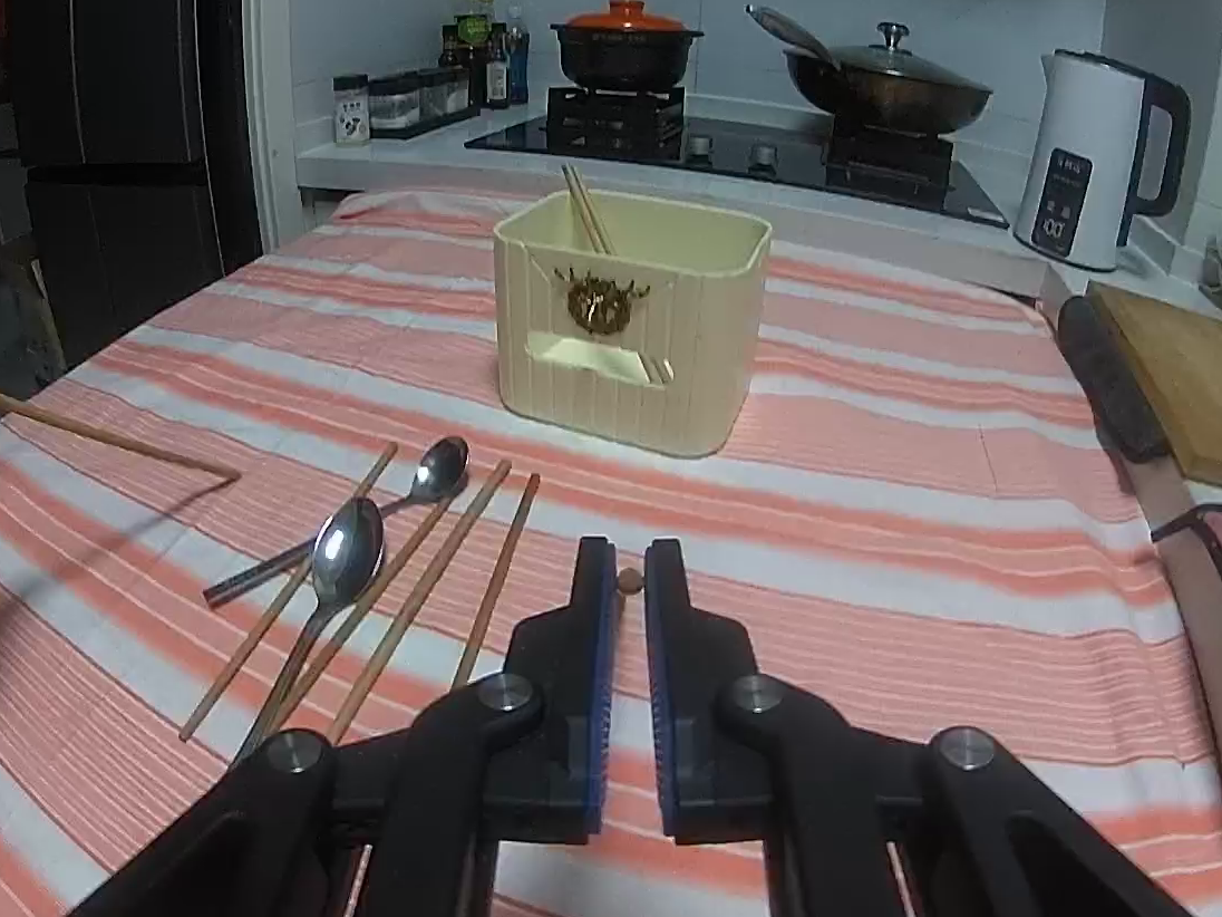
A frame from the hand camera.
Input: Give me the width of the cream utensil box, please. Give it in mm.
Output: 166
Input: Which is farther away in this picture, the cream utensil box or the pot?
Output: pot
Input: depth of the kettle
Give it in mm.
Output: 597
